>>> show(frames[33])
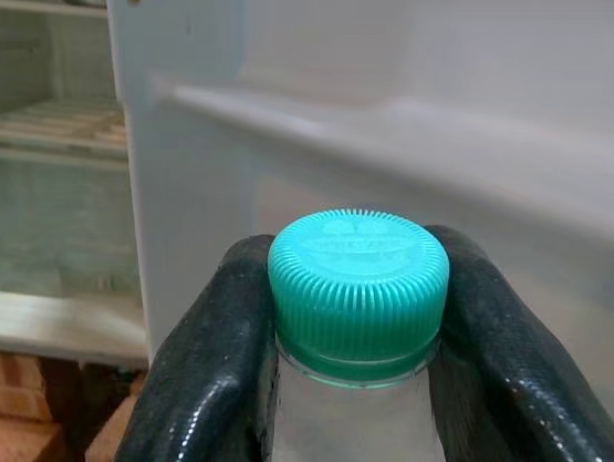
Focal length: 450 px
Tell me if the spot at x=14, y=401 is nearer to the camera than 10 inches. nope
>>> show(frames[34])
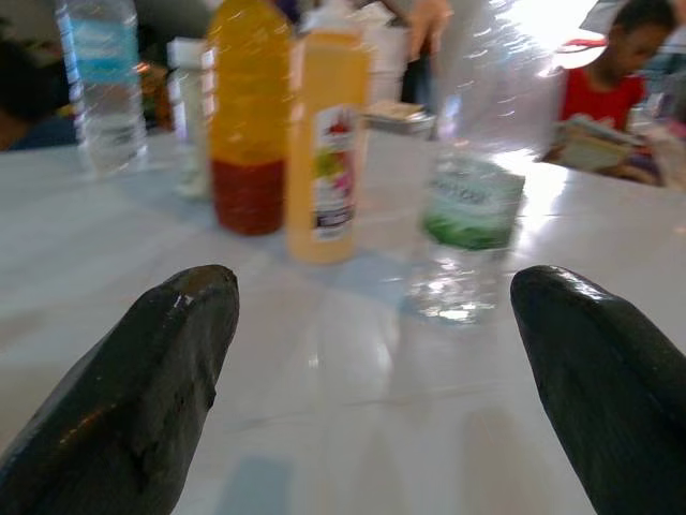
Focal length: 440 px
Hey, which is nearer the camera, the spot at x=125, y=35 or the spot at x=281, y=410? spot at x=281, y=410
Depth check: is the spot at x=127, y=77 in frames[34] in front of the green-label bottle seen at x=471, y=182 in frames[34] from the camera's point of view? nope
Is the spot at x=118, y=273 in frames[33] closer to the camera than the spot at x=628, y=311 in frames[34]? nope
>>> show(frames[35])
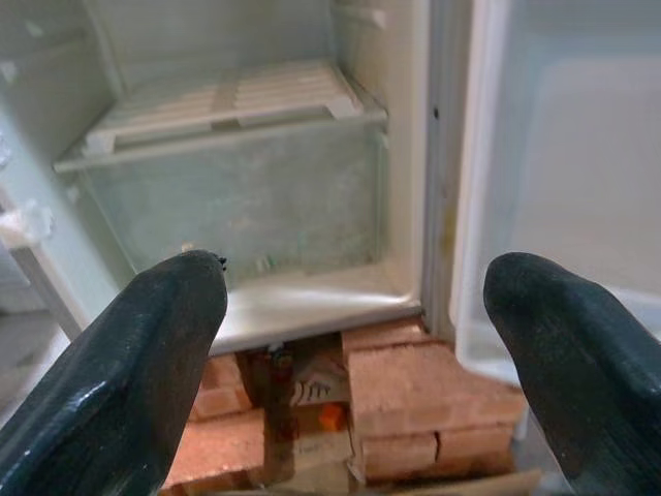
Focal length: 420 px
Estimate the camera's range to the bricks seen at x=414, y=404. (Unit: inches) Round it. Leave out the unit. 20
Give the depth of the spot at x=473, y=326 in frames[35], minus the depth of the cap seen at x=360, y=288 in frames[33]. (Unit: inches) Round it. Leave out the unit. 13
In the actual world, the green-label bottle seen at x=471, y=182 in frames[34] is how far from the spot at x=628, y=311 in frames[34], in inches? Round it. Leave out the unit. 6
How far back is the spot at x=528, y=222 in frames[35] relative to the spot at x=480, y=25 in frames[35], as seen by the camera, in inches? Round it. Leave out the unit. 3
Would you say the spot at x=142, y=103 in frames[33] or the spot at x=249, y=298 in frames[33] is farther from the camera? spot at x=142, y=103 in frames[33]
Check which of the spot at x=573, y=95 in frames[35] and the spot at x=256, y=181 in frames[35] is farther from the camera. spot at x=256, y=181 in frames[35]
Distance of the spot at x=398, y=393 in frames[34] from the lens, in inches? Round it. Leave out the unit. 8
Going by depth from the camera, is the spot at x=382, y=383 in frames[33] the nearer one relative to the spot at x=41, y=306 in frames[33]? yep
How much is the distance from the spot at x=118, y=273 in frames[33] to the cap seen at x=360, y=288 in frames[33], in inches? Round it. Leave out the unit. 26
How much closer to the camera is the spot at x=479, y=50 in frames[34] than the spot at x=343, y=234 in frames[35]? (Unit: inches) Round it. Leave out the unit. 15
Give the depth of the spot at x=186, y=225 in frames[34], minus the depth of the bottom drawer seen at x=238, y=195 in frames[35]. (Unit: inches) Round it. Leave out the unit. -6
